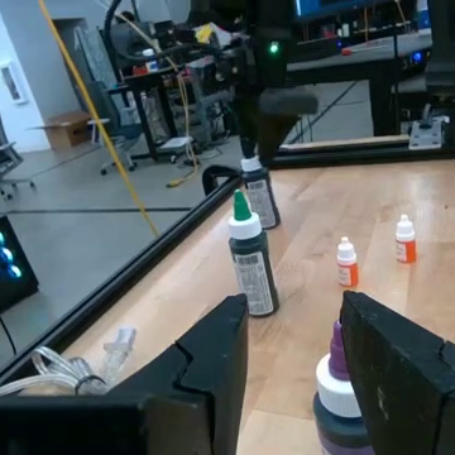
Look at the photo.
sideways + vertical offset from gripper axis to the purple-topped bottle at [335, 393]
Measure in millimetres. Shift 32 mm right and 95 mm down.
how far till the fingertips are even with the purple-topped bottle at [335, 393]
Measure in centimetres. 7.2 cm along the approach axis.
